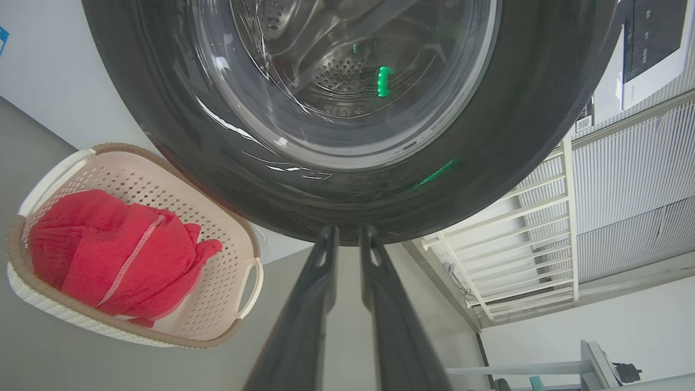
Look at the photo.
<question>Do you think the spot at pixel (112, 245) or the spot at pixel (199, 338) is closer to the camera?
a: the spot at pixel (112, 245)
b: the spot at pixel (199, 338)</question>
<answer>a</answer>
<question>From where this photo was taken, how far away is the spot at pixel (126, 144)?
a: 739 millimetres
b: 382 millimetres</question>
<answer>b</answer>
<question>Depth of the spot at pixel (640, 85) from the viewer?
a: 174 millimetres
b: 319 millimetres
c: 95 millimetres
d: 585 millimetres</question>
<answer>b</answer>
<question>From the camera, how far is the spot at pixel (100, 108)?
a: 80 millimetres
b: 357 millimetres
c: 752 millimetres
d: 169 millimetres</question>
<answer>b</answer>
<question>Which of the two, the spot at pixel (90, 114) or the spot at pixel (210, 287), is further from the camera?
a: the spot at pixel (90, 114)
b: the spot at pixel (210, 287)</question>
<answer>b</answer>
